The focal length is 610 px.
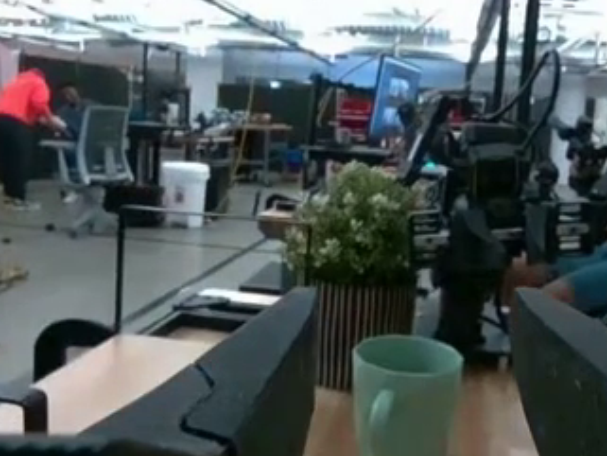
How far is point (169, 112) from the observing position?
5.23m

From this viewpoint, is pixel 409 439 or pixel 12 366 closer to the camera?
pixel 409 439

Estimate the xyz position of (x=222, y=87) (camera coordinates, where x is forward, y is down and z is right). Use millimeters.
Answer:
(5238, -1184, -672)

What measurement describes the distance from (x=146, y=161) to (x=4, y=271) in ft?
5.43

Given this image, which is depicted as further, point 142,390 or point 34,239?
point 34,239

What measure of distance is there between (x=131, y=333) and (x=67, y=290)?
3.28 metres

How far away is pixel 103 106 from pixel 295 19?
1.69 m

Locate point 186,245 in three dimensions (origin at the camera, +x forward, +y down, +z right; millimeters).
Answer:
(4564, 120, -834)

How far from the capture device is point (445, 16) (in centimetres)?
485.3

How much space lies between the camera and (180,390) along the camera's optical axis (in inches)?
2.78

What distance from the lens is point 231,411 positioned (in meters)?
0.07

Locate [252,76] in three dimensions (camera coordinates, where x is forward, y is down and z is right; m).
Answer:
(5.345, -1.312, -0.428)

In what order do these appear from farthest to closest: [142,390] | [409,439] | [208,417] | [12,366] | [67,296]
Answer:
[67,296], [12,366], [142,390], [409,439], [208,417]

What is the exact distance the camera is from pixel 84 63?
4995mm

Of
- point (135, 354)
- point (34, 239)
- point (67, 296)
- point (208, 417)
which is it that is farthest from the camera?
point (34, 239)

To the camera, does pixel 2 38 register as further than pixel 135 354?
Yes

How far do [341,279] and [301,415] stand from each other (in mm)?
544

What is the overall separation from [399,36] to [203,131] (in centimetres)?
181.1

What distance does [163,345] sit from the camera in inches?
24.62

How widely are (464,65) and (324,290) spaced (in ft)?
15.31

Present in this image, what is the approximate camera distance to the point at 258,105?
5195 mm

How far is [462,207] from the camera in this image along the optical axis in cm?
59.5

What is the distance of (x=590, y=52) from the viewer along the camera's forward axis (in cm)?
460.2
